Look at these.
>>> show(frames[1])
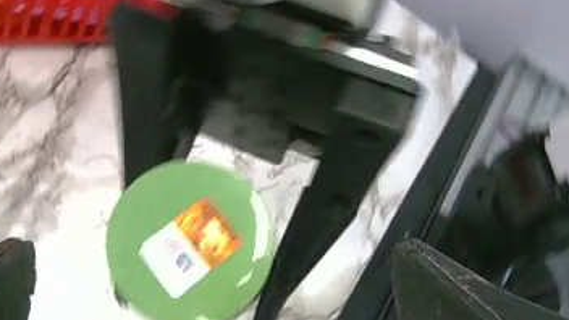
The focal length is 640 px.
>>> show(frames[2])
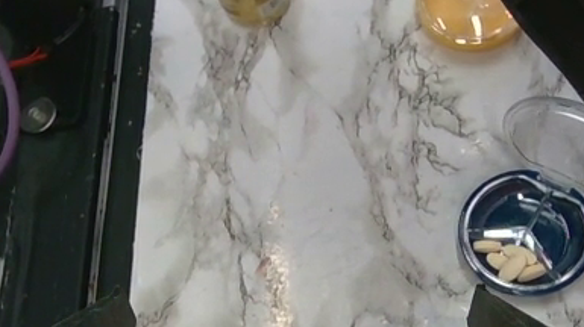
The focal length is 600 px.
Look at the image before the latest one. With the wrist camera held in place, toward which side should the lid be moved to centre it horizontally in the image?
Right.
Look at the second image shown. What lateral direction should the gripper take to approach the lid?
Right.
